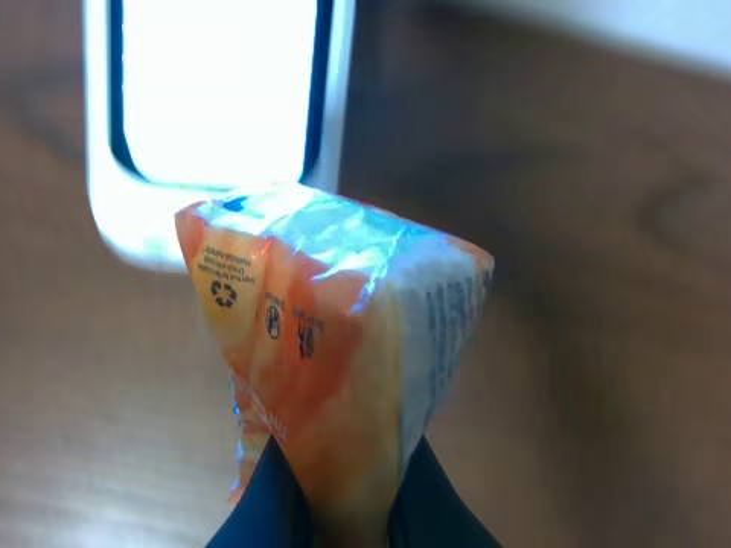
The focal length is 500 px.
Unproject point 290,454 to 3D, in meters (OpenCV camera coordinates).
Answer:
(-0.011, 0.026, 0.071)

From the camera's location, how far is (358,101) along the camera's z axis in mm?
259

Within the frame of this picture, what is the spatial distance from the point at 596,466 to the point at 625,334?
73 millimetres

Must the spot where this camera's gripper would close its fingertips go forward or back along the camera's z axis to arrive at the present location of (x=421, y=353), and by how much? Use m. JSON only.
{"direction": "back", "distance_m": 0.030}

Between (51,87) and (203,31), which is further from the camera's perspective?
(51,87)

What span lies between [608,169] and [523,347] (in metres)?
0.11

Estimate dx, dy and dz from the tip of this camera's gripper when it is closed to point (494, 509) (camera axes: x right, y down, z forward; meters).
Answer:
(0.072, 0.086, 0.161)

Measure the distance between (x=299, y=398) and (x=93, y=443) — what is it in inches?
7.90

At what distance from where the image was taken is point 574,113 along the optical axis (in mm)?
284

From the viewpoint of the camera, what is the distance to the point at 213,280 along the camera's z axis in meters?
0.08

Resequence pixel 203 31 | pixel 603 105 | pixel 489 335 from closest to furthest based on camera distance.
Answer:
1. pixel 203 31
2. pixel 489 335
3. pixel 603 105

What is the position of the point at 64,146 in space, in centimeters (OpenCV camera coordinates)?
(-14.5, -6.1, 22.8)

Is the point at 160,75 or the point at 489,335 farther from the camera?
the point at 489,335

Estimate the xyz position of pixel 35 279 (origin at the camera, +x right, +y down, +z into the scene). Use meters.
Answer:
(-0.155, 0.002, 0.220)

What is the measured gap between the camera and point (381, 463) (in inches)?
2.58

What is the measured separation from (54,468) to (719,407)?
0.35m

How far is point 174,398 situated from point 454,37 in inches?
9.39

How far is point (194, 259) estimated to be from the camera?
83mm

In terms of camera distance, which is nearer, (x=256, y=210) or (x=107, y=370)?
(x=256, y=210)

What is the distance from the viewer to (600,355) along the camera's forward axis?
0.28 meters

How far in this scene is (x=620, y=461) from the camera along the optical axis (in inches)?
10.71

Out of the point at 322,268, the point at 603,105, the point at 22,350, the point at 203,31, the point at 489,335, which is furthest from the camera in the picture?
the point at 603,105

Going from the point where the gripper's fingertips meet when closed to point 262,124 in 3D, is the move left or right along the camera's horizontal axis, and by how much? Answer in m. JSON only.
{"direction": "left", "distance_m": 0.031}

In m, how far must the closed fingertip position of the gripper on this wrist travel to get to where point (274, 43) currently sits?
0.14

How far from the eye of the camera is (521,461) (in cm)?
26.1

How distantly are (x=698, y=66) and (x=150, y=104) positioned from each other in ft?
0.98

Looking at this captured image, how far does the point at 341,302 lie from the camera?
6.1 cm
